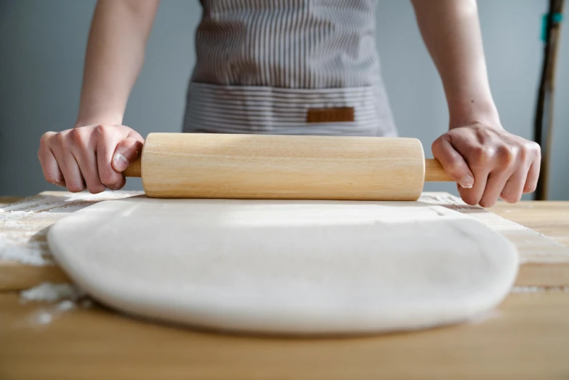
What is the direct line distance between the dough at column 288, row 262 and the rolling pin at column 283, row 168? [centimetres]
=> 18.0
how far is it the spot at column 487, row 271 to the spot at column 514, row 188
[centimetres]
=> 22.0
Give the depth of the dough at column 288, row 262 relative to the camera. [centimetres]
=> 35.6
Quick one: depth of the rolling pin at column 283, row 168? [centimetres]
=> 52.4
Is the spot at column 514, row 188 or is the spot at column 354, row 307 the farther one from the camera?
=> spot at column 514, row 188
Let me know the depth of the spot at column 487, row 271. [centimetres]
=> 35.2
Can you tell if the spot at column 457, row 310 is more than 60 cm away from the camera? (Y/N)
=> N
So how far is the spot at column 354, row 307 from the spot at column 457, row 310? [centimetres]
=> 6.2
